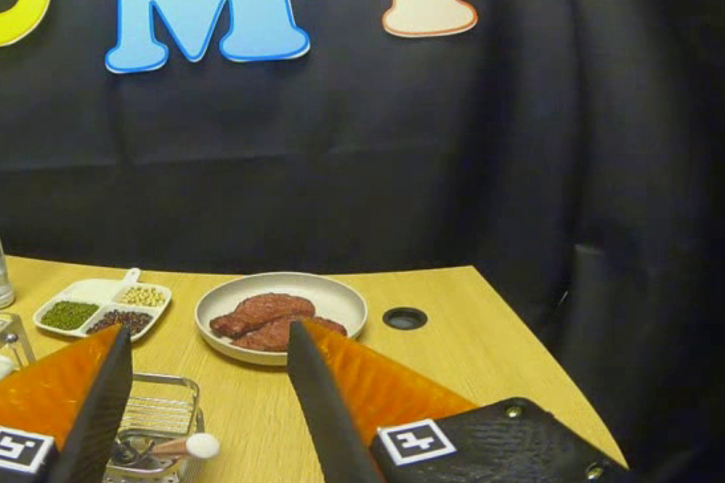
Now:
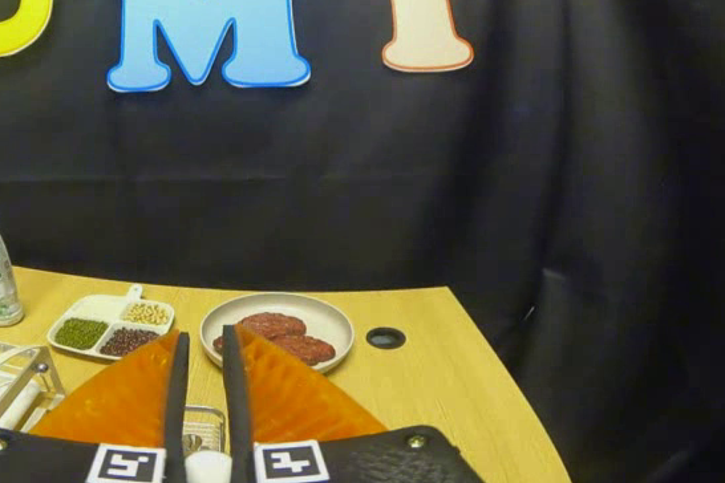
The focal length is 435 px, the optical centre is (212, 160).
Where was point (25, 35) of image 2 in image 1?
[26, 23]
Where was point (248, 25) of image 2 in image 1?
[244, 1]
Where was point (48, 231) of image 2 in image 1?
[49, 220]
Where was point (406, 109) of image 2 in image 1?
[412, 77]
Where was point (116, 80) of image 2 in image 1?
[114, 61]
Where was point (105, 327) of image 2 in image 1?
[96, 309]
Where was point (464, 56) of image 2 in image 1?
[467, 19]
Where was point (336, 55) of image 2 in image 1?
[335, 26]
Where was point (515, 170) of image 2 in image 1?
[534, 139]
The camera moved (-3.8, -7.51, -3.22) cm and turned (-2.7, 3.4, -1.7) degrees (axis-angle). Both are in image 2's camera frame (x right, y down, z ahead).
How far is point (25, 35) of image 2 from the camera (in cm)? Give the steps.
In image 1: (26, 23)
Lens distortion: too large to triangulate
Depth ≈ 73.8 cm
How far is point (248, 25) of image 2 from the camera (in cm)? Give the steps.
In image 1: (244, 1)
Lens distortion: too large to triangulate
Depth ≈ 69.7 cm
